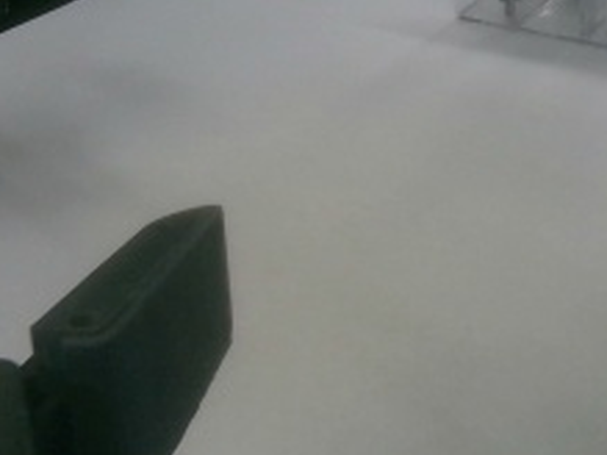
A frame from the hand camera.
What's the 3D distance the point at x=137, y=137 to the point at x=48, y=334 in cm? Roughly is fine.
Approximately 29cm.
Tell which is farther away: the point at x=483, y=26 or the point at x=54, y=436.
The point at x=483, y=26.
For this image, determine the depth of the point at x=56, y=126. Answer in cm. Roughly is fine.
Approximately 38cm.
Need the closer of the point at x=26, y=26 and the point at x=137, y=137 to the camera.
The point at x=137, y=137.
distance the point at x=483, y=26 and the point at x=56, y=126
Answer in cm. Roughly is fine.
Approximately 26cm.
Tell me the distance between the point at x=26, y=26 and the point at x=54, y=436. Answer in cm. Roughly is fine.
Approximately 52cm.
